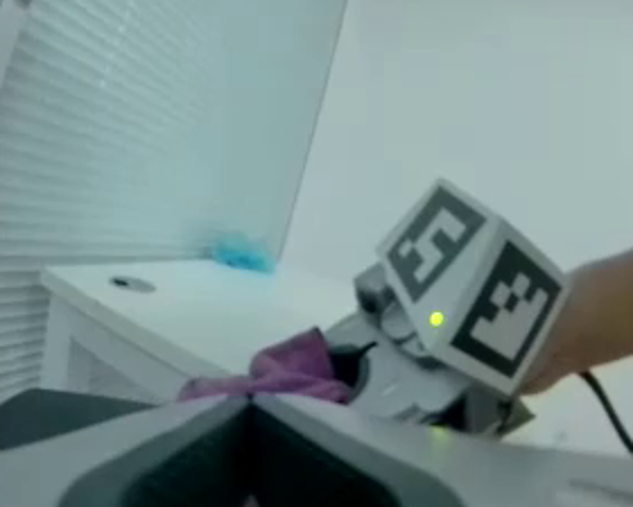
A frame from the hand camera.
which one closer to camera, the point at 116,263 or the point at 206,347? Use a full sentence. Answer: Weighing the point at 116,263 against the point at 206,347 for camera distance, the nearer is the point at 206,347.
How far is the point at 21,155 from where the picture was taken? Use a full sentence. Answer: The camera is separated from the point at 21,155 by 31.0 cm.
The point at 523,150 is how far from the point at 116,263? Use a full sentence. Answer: The real-world distance between the point at 116,263 and the point at 523,150 is approximately 148.1 cm.
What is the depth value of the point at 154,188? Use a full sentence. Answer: The camera is separated from the point at 154,188 by 58.1 cm.
